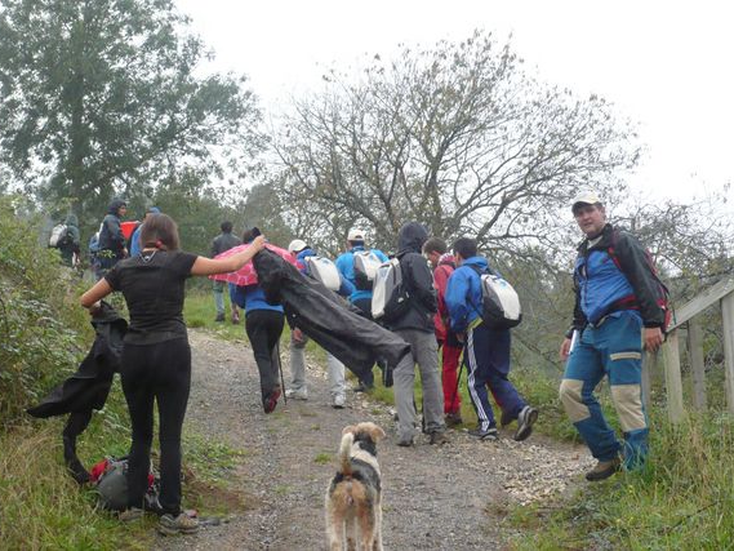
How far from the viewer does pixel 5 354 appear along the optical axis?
18.7 ft

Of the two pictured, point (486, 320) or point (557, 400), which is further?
point (557, 400)

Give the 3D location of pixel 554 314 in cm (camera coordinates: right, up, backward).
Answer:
(313, -65, -1335)

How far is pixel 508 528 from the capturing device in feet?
18.1

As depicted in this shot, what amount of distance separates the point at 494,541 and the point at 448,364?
3.70 metres

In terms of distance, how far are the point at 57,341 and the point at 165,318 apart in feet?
6.09

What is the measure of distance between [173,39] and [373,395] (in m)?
23.5

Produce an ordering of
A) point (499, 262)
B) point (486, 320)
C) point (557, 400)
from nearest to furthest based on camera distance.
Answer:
point (486, 320)
point (557, 400)
point (499, 262)

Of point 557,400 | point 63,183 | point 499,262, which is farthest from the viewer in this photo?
point 63,183

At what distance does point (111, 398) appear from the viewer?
669 cm

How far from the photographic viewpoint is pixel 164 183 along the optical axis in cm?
2910

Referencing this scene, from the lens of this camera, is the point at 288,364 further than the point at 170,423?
Yes

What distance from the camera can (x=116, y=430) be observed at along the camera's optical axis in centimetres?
631

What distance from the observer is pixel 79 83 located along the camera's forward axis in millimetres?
27902

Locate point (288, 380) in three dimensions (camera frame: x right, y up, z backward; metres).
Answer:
(-1.09, -1.45, -11.10)

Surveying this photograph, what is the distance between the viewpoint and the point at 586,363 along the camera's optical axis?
18.7 ft

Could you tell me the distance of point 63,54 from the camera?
2762 centimetres

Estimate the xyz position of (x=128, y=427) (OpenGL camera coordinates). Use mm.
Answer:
(-1943, -1239, -6526)

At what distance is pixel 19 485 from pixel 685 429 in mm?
4262

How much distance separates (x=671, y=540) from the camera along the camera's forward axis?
4195 mm

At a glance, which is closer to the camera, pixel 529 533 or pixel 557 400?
pixel 529 533

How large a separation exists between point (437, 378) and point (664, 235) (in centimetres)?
390

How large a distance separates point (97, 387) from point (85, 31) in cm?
2593
